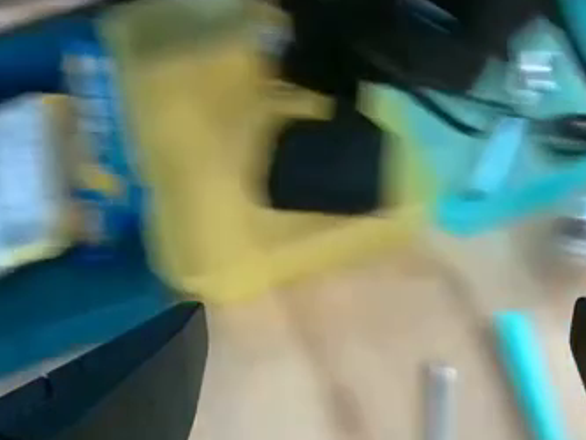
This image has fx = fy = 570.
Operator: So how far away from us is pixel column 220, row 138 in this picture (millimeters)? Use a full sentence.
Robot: The distance from the camera to pixel column 220, row 138 is 491 mm.
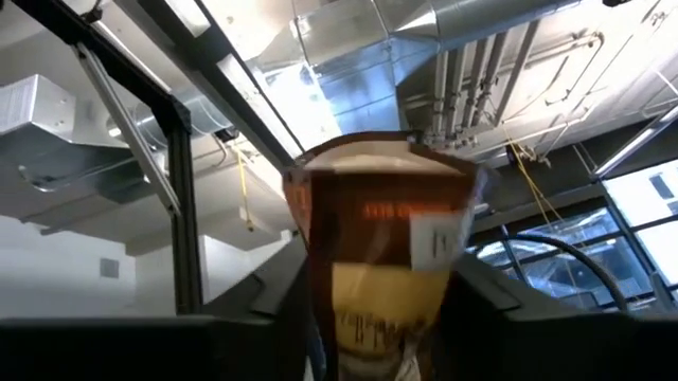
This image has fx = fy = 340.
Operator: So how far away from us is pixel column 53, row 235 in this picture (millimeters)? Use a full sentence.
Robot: The distance from the camera to pixel column 53, row 235 is 3149 mm.
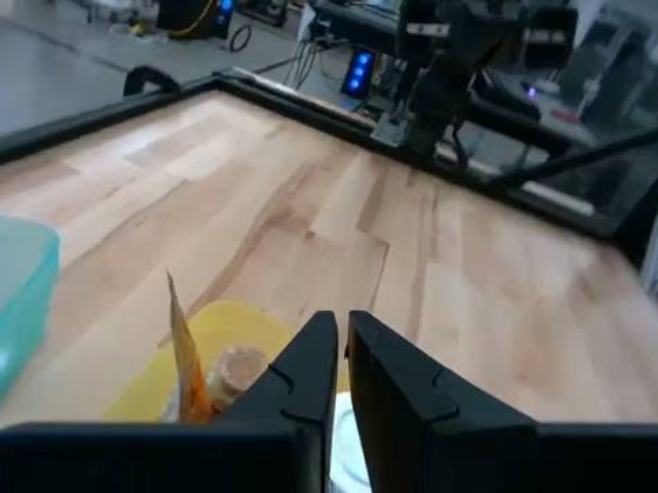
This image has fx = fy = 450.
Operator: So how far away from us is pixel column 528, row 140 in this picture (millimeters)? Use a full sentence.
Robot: The distance from the camera to pixel column 528, row 140 is 1131 mm.
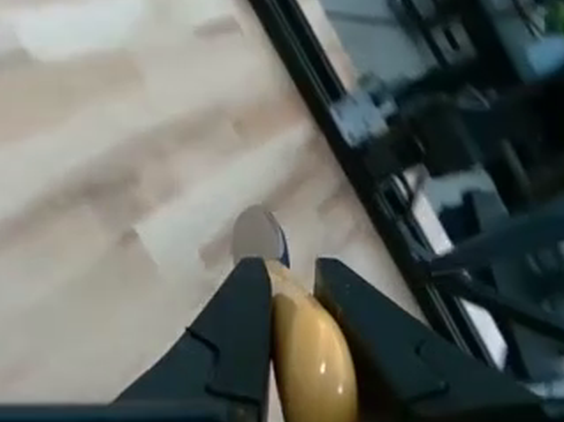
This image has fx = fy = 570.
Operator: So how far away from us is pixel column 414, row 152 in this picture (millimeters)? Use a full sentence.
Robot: The distance from the camera to pixel column 414, row 152 is 650 mm.
